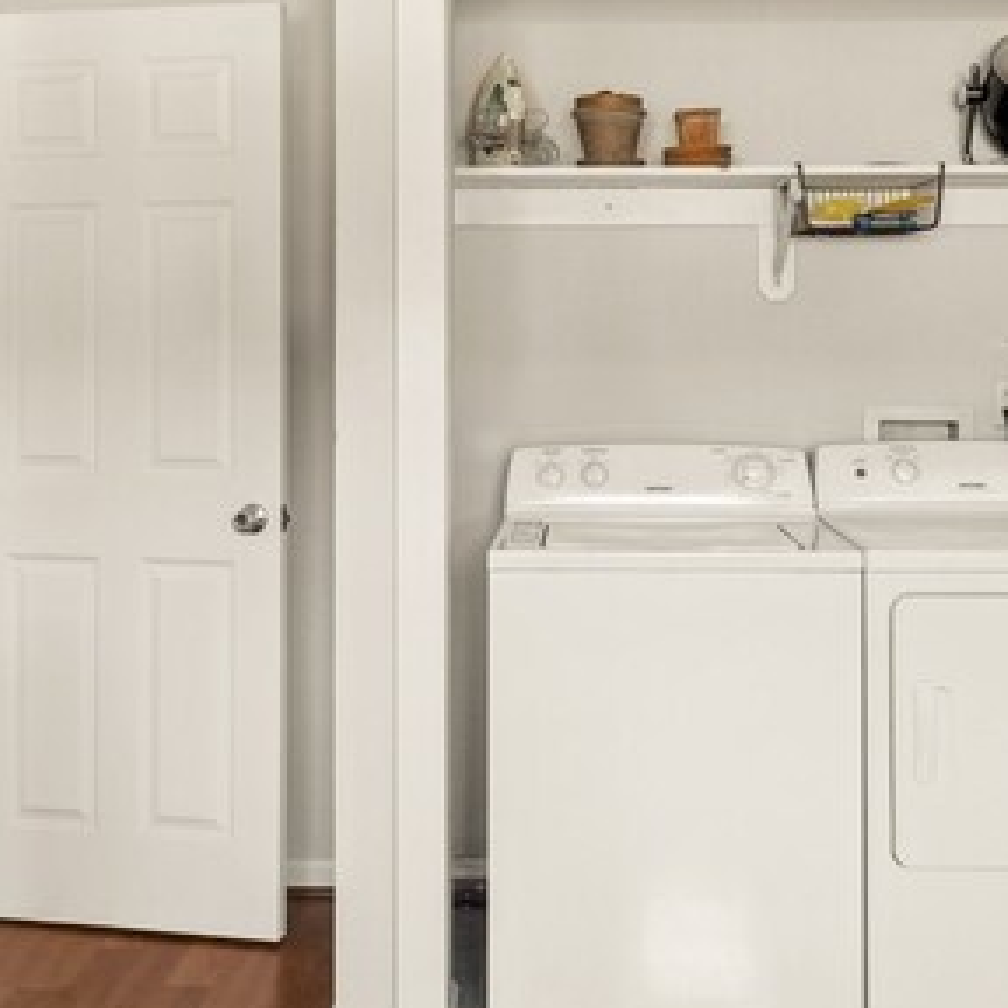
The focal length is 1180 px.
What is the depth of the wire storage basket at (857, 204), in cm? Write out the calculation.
Opposite edges: (787, 201), (944, 199)
Physical span ≈ 32.9 cm
Span in pixels = sqrt((944 - 787)^2 + (201 - 199)^2) = 157 px
Depth = focal length * physical span / span in pixels = 1180 * 32.9 / 157 = 247.3 cm
